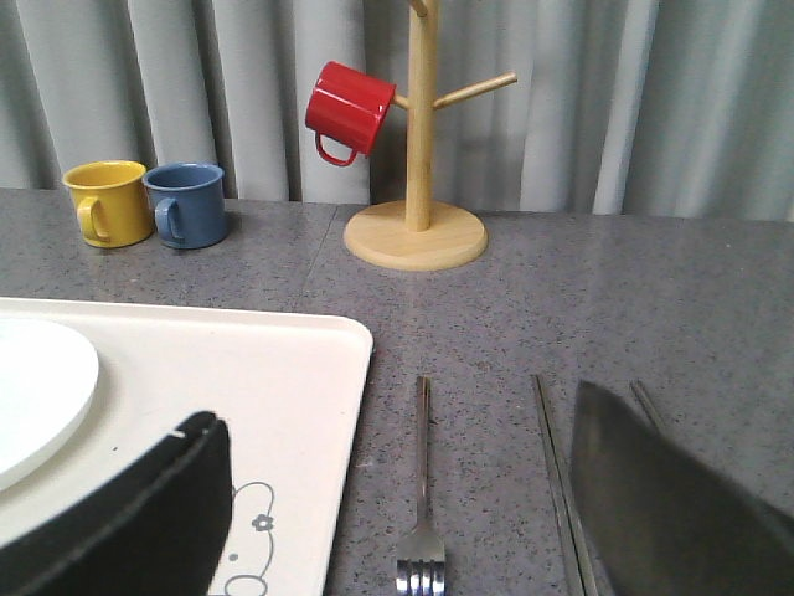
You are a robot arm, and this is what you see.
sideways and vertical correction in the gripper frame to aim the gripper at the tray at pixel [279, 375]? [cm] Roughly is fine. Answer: left: 9, then down: 14
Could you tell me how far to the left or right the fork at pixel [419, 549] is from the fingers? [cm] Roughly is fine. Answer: right: 1
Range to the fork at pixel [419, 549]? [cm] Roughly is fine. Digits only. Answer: 32
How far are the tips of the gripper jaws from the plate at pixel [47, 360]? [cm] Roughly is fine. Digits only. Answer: 41
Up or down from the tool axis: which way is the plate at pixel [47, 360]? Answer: down
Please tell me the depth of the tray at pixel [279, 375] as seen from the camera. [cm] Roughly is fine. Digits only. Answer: 44
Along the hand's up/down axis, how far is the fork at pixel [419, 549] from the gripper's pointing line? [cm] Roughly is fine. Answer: down: 17
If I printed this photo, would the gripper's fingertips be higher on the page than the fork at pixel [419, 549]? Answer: yes
